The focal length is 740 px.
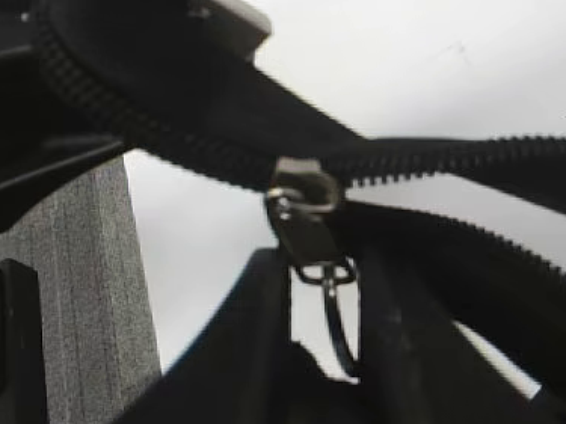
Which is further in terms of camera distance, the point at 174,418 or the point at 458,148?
the point at 458,148

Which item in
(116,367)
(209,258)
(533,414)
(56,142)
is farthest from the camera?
(116,367)

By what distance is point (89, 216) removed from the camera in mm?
1679

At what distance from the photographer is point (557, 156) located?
9.5cm

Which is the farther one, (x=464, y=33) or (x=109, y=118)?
(x=464, y=33)

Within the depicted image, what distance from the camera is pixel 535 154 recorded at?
9.6cm

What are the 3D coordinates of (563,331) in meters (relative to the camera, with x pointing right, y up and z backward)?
(0.040, -0.017, -0.105)

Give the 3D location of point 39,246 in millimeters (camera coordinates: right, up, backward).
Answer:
(-548, -76, -1738)

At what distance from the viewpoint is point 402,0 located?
0.40 m

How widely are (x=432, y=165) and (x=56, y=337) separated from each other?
1.58 metres

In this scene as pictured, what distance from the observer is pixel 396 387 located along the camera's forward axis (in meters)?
0.08

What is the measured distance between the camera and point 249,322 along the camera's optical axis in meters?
0.10

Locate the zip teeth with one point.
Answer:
(507, 147)

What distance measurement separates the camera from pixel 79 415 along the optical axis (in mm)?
1452

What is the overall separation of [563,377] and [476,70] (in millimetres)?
271

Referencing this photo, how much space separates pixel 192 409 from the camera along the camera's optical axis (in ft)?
0.25

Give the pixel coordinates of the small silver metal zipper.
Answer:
(304, 215)

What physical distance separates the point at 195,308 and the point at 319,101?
0.13 metres
